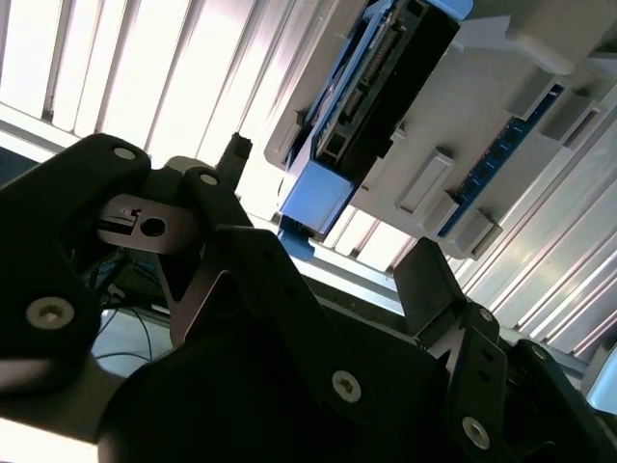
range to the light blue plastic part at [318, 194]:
6.2 in.
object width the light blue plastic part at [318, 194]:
0.8 in.
